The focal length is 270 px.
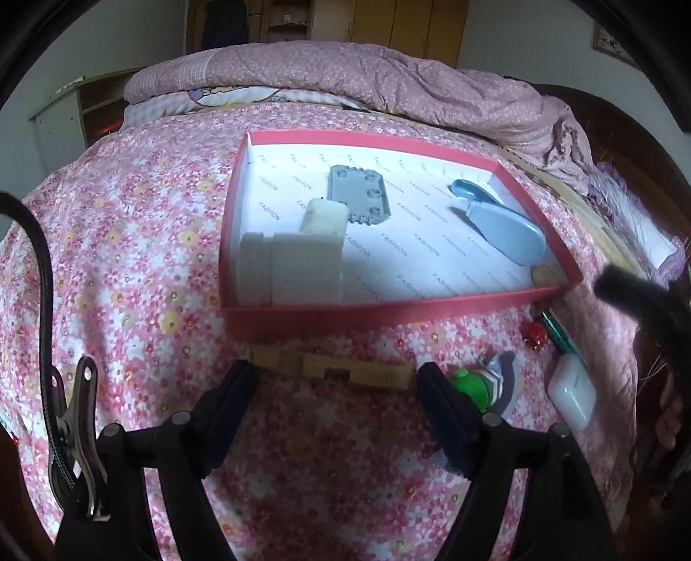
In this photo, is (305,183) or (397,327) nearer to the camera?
(397,327)

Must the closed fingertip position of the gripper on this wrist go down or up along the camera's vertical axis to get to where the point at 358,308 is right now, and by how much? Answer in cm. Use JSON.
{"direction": "up", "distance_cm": 2.9}

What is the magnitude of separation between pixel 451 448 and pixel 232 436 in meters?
0.076

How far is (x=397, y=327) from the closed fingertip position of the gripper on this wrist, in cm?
4.1

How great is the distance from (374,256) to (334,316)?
66mm

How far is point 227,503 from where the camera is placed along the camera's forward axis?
0.082 metres

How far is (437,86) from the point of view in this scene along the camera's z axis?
1.763 feet

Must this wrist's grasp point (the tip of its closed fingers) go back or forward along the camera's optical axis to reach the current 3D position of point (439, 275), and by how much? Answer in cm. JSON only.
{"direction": "forward", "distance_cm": 3.7}

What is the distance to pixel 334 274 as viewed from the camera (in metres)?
0.108

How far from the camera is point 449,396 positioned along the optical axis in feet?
0.280

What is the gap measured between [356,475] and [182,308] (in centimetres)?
12.2

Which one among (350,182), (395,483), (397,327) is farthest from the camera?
(350,182)

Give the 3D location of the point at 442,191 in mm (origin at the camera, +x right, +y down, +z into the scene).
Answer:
(106, -101, 229)

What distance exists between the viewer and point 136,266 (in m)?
0.139

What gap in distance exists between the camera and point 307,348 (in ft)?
0.421

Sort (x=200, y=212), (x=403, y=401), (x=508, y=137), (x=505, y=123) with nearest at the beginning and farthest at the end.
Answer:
(x=403, y=401) → (x=200, y=212) → (x=505, y=123) → (x=508, y=137)

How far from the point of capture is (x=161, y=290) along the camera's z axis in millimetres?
131

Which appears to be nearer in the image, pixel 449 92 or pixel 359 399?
pixel 359 399

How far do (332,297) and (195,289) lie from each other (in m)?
0.082

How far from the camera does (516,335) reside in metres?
0.154

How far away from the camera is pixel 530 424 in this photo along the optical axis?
11.9 cm

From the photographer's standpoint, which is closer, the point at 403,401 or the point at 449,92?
the point at 403,401

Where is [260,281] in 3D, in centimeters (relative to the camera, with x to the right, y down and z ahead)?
(-3.0, -0.6, 10.2)

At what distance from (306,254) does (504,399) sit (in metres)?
0.125

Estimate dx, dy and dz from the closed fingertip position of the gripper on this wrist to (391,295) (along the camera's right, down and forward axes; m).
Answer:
(0.034, -0.035, 0.022)

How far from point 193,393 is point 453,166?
0.308 metres

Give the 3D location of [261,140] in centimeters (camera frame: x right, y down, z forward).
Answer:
(-6.3, -13.3, 19.2)
